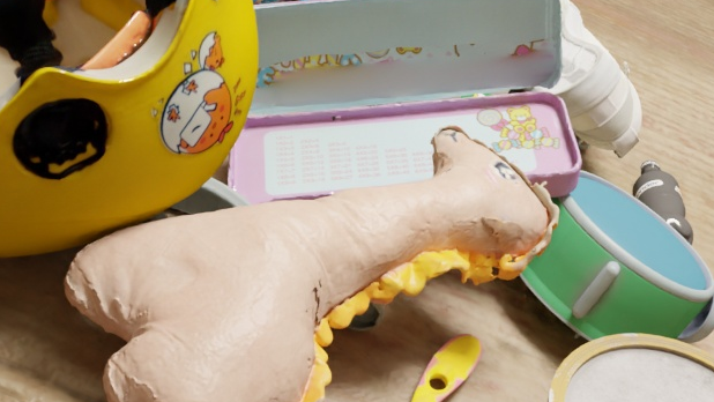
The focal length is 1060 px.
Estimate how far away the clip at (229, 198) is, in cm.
58.2
